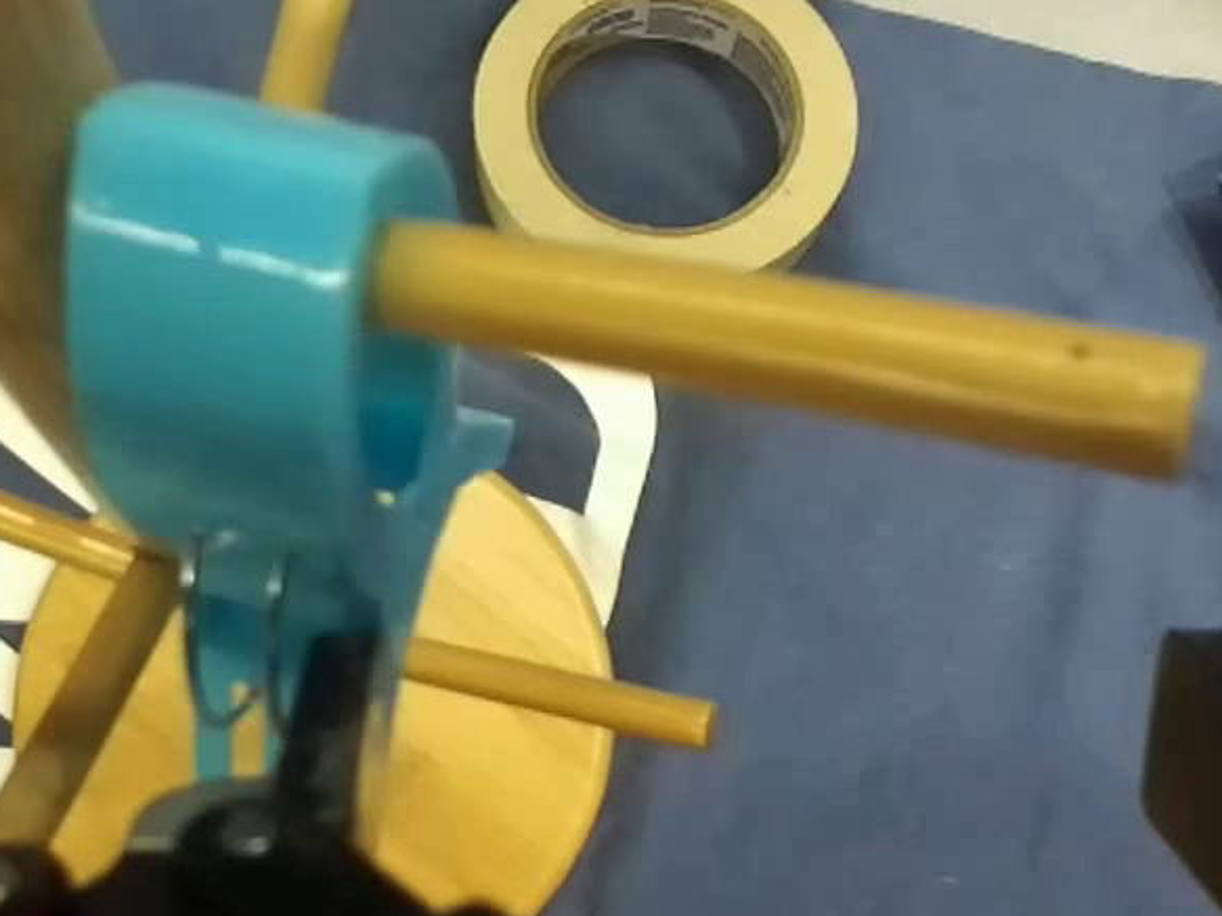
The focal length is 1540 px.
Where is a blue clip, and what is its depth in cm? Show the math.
Position in the image: (284, 441)
Edges: (86, 453), (451, 365)
Apparent span = √((451 - 86)² + (453 - 365)²) = 375 px
Physical span ≈ 3.2 cm
Depth = focal length × physical span / apparent span = 1540 × 3.2 / 375 = 13.1 cm
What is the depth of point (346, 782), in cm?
12.7
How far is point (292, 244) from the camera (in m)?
0.111
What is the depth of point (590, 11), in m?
0.460
